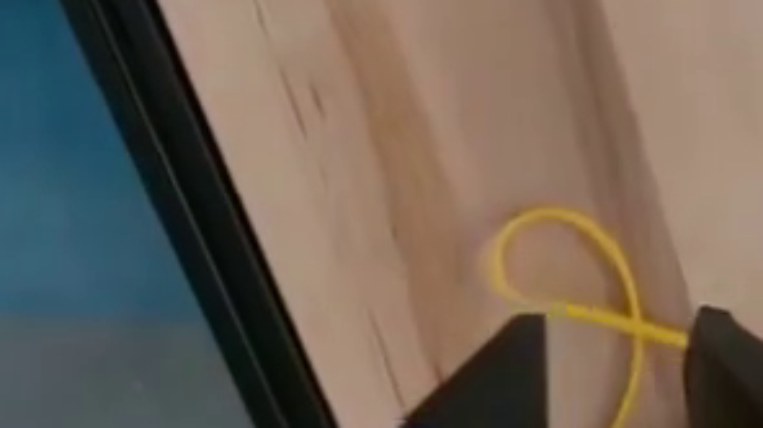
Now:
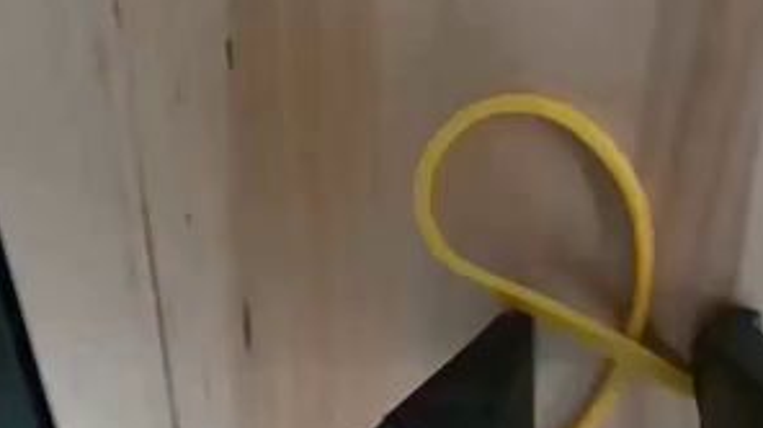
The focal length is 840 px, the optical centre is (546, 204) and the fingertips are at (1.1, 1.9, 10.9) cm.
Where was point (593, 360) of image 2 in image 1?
[620, 337]
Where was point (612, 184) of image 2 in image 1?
[595, 240]
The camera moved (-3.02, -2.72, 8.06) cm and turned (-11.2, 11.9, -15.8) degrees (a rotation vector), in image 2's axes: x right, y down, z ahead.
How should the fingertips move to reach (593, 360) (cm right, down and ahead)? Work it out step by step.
In image 1: (620, 337)
Lens distortion: small
With the camera's turn undone = (620, 337) rotated by (11.2, -11.9, 15.8) degrees = (430, 164)
Disparity in y = 164 − 360 = -196 px
Pixels from centre = 164 − 204 = -40 px
Depth = (focal length × move down − pixels from centre × move ahead) ÷ disparity = (840 × (-2.72) − (-40) × 8.06) ÷ (-196) = (-2284.8 − (-322.4)) ÷ (-196) = -1962.4 ÷ (-196) = 10.0 cm
Right of the camera = (x − centre x) × depth ÷ focal length = (593 − 546) × 10.0 ÷ 840 = 0.6 cm
Down from the camera = (y − centre y) × depth ÷ focal length = (360 − 204) × 10.0 ÷ 840 = 1.9 cm
From the fingertips = (right, down, depth) − fingertips = (0.6, 1.9, 10.0) − (1.1, 1.9, 10.9) = (-0.5, 0.0, -0.9) cm
Would closing now pinch that exact spot? yes
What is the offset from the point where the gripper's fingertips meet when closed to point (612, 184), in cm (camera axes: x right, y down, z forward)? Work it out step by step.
In image 1: (595, 240)
Lens distortion: small
With the camera's turn undone = (595, 240) rotated by (11.2, -11.9, 15.8) degrees = (432, 64)
Disparity in x = 432 − 612 = -180 px
Pixels from centre = 432 − 546 = -114 px
Depth = (focal length × move right − pixels from centre × move ahead) ÷ disparity = (840 × (-3.02) − (-114) × 8.06) ÷ (-180) = (-2536.8 − (-918.84)) ÷ (-180) = -1617.96 ÷ (-180) = 9.0 cm
Right of the camera = (x − centre x) × depth ÷ focal length = (612 − 546) × 9.0 ÷ 840 = 0.7 cm
Down from the camera = (y − centre y) × depth ÷ focal length = (184 − 204) × 9.0 ÷ 840 = -0.2 cm
From the fingertips = (right, down, depth) − fingertips = (0.7, -0.2, 9.0) − (1.1, 1.9, 10.9) = (-0.4, -2.1, -1.9) cm
Would closing now pinch that exact spot? no
